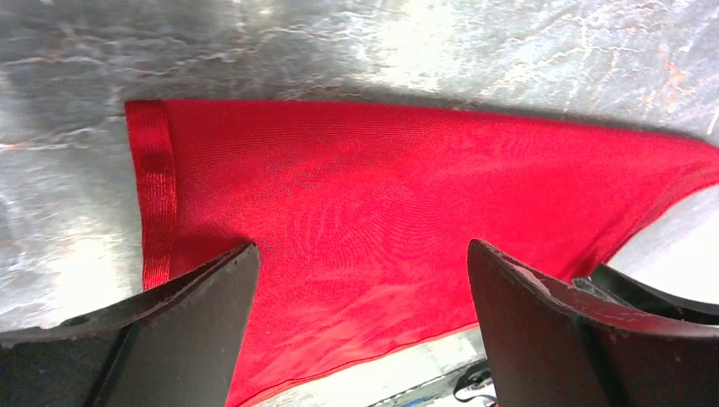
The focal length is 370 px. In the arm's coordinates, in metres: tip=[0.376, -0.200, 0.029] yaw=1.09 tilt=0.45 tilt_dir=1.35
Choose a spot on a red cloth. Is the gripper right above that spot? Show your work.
Red cloth: at (360, 186)
Where the gripper would land: (343, 221)
Offset right in the image ≈ 0.008 m
Offset up in the image ≈ 0.018 m
Image right, in the arm's axes = (cos(yaw), sin(yaw)) = (cos(1.09), sin(1.09)) = (0.462, 0.887)
Image up, in the arm's axes = (-sin(yaw), cos(yaw)) = (-0.887, 0.462)
Move = offset right * image right + offset up * image up = 0.008 * (0.462, 0.887) + 0.018 * (-0.887, 0.462) = (-0.012, 0.015) m
New position = tip + move = (0.376, -0.200) + (-0.012, 0.015) = (0.364, -0.185) m
Distance to move = sqrt((-0.012)^2 + 0.015^2) = 0.019 m
Lined up (within 0.02 m)? 0.019 < 0.02, so yes
